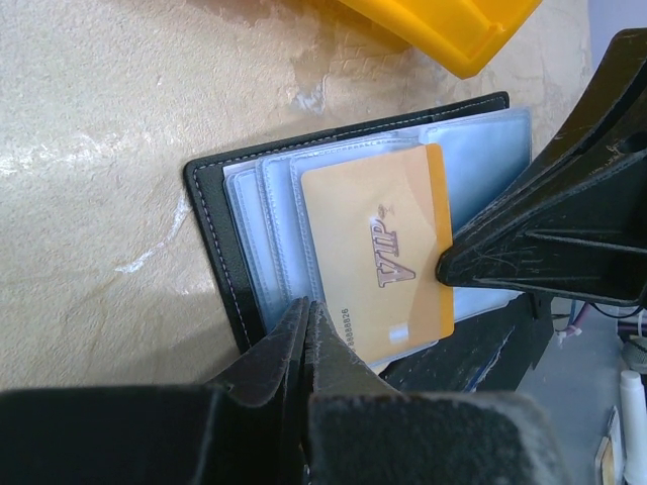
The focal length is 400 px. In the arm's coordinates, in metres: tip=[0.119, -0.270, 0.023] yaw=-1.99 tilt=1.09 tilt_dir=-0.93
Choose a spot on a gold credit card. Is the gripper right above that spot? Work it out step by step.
Gold credit card: at (378, 209)
Going straight down, the gripper lands at: (284, 307)
Gap right in the picture ≈ 0.017 m
Gap up in the picture ≈ 0.038 m
Picture right, in the arm's axes = (cos(yaw), sin(yaw)) = (cos(-1.99), sin(-1.99)) = (-0.407, -0.913)
Picture up, in the arm's axes = (-sin(yaw), cos(yaw)) = (0.913, -0.407)
Move = gap right × picture right + gap up × picture up = 0.017 × (-0.407, -0.913) + 0.038 × (0.913, -0.407) = (0.028, -0.031) m
New position = tip + move = (0.119, -0.270) + (0.028, -0.031) = (0.147, -0.301) m
Distance to move = √(0.028² + (-0.031)²) = 0.042 m
Lined up (within 0.02 m)? 0.042 ≥ 0.02, so no
